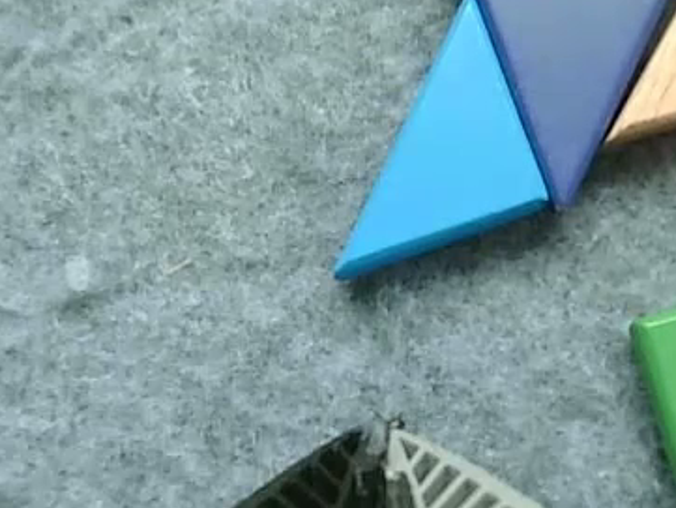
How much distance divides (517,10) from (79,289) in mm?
83

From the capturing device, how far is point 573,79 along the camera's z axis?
0.124 metres

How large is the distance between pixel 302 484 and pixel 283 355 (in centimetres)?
2.9

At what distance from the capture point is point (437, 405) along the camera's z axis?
13.1 cm

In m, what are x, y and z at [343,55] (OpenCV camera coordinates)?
(0.001, -0.032, 0.141)

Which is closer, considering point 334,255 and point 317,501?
point 317,501

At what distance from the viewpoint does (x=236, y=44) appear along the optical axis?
0.477 ft

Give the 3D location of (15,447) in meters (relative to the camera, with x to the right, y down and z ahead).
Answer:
(-0.053, 0.032, 0.144)

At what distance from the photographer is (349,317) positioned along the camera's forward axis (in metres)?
0.136

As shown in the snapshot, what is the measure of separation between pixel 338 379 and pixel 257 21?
6.0 cm

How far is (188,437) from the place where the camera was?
5.45 inches

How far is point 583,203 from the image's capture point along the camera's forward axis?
0.427ft

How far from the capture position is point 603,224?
129mm

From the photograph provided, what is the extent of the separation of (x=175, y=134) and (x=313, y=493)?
0.216ft

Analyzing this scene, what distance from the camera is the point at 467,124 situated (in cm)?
12.6

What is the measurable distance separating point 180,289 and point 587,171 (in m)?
0.068

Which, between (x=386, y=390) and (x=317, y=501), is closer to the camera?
(x=317, y=501)

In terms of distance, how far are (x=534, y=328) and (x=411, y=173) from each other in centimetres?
3.1

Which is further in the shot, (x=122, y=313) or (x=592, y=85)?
(x=122, y=313)

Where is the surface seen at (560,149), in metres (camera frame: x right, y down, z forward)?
(0.033, -0.015, 0.123)

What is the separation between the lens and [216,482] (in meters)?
0.137
